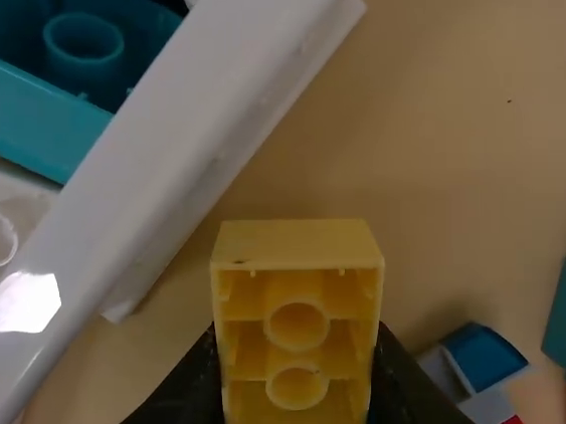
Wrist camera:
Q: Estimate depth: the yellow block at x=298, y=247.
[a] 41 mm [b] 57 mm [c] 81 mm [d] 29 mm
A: [c]
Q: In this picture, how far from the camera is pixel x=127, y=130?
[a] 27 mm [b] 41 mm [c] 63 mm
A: [c]
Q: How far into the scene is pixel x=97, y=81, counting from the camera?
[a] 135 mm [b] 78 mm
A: [b]
